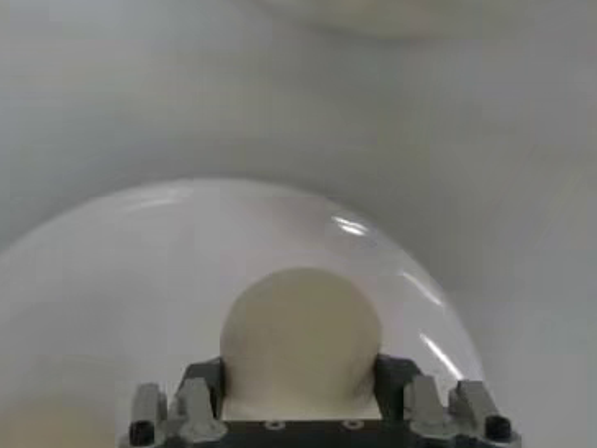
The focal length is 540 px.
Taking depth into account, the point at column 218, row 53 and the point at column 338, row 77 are 2.7 inches apart.
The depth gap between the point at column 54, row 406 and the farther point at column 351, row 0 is 1.8 inches.
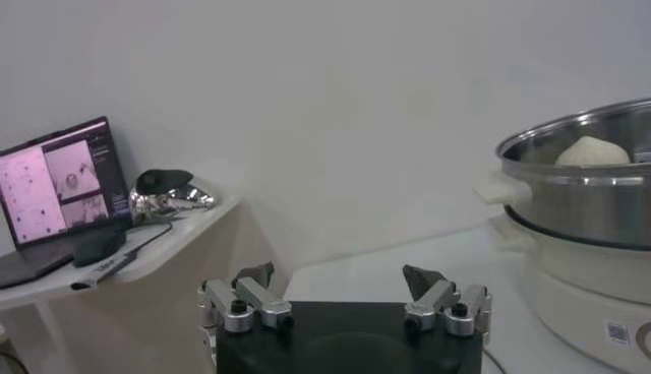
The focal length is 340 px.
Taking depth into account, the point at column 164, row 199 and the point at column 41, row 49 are 18.0 inches apart.
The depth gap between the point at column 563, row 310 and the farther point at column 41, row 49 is 15.6 inches.
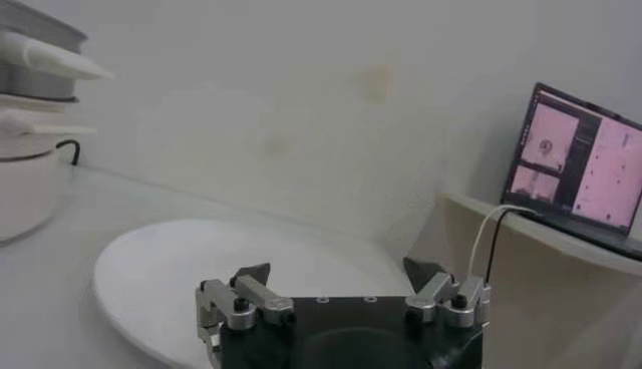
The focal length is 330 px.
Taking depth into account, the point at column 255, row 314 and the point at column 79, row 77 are 12.2 inches apart.
